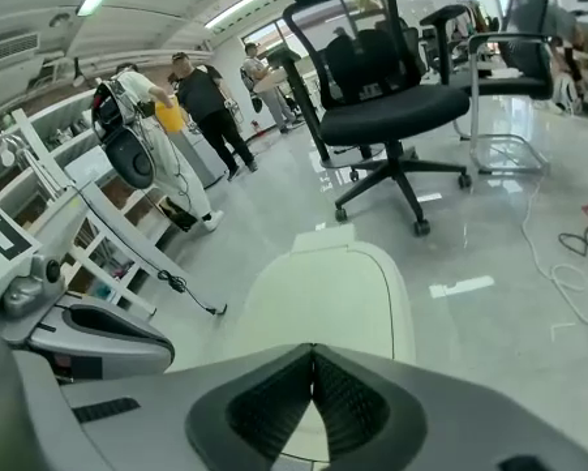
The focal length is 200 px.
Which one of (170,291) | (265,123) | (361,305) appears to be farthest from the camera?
(265,123)

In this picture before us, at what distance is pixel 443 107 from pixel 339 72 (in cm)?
56.3

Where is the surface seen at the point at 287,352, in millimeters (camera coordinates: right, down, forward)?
(-4, 60, 90)

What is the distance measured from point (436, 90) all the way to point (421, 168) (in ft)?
1.168

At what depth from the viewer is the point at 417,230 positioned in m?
0.659

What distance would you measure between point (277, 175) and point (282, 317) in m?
1.831

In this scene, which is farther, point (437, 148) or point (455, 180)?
point (437, 148)

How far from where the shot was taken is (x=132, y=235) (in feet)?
1.846

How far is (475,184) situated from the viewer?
2.275ft

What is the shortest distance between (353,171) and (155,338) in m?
1.220

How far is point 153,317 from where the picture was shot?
3.733 feet

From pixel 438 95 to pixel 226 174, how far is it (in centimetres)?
316.4

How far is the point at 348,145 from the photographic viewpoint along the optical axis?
588 millimetres

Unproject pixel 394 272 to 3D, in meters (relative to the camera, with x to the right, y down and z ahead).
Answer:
(0.114, 0.041, 0.204)

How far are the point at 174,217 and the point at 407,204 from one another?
7.068 feet

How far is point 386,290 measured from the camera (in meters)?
0.187

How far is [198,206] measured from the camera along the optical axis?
5.118ft

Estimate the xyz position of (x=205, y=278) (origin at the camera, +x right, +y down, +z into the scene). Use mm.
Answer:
(-555, 261, 1162)

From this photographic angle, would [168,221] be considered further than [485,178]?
Yes

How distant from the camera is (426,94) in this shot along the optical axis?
509mm

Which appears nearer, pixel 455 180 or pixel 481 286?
pixel 481 286

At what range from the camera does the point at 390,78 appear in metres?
0.724

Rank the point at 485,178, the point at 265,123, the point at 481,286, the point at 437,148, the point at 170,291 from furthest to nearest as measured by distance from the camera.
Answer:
the point at 265,123
the point at 170,291
the point at 437,148
the point at 485,178
the point at 481,286
